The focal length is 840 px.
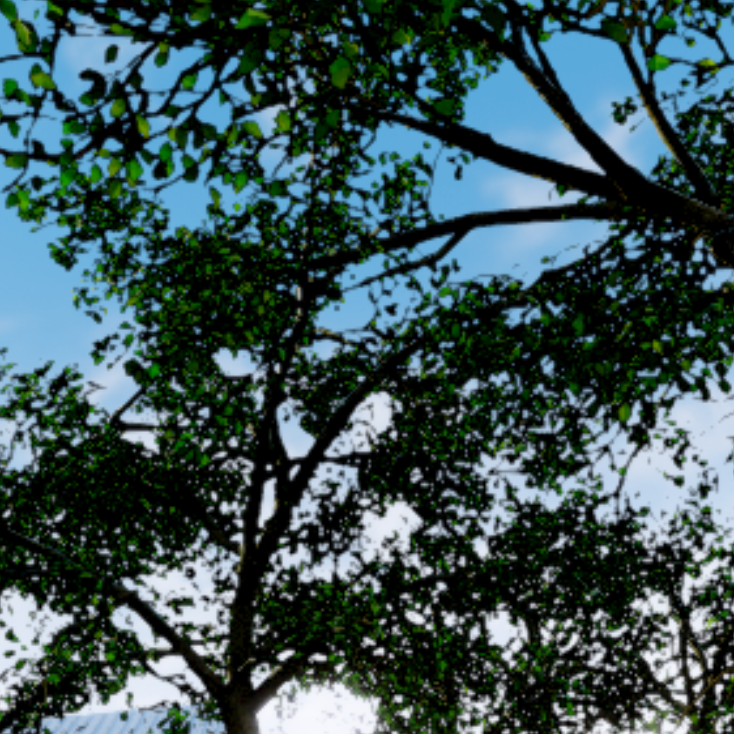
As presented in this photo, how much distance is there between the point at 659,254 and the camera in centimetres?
638

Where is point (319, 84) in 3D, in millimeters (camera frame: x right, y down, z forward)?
(-653, -3722, 11579)

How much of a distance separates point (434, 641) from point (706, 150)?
6098 mm

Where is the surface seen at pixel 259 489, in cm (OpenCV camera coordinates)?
(-184, 215, 1401)

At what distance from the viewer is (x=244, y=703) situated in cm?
1305

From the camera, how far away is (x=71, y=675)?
58.4ft

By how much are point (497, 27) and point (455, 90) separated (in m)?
10.1

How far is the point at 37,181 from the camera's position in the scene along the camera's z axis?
3502 mm

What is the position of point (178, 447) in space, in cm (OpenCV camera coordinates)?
(-121, 54, 528)

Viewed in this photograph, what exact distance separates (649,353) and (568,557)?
13.6 m

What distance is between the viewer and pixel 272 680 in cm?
1336

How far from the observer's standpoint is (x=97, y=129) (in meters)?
3.82

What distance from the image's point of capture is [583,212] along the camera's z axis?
25.0ft

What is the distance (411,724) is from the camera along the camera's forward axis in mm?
10750

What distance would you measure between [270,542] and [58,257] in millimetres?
6749

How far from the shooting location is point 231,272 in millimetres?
8800
